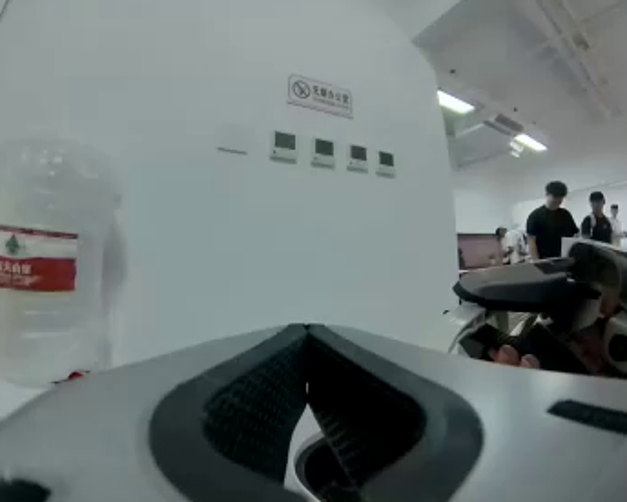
which one is more distant pixel (496, 95) or pixel (132, 174)
Pixel (496, 95).

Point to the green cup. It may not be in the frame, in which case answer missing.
missing

Quick one: depth of pixel (281, 88)?
68.4 cm.

